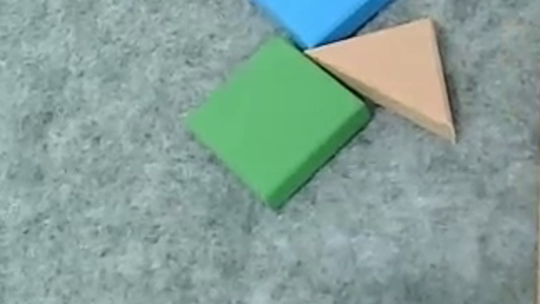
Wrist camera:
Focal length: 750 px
A caption banner slides in from one edge of the photo. From which edge, top or bottom, must it come to cover the green square before the tan triangle seen at (392,65)?
Bottom

Would a gripper entering from the right border of the photo reach the tan triangle seen at (392,65) sooner than one entering from the left border?
Yes

If image x increased to the left instead, would the x of the green square minus the x of the tan triangle seen at (392,65) be negative or positive?
Positive

If this image were a map with north pointing down, which of the tan triangle seen at (392,65) or the green square would lie further north?
The green square

